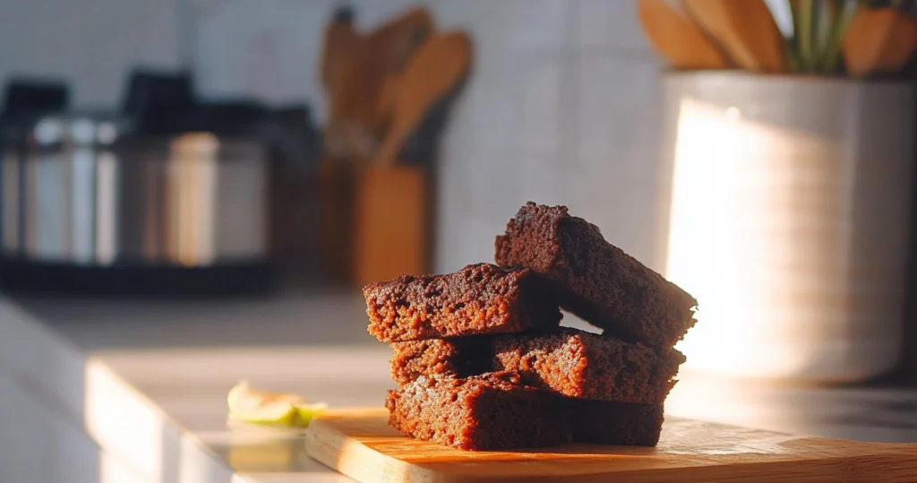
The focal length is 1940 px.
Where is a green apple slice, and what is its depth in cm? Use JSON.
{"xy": [270, 407], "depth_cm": 86.0}
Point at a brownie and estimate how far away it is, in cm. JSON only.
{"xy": [458, 304], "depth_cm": 77.3}
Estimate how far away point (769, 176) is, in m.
0.986
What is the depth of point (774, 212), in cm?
98.5
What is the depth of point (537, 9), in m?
1.238
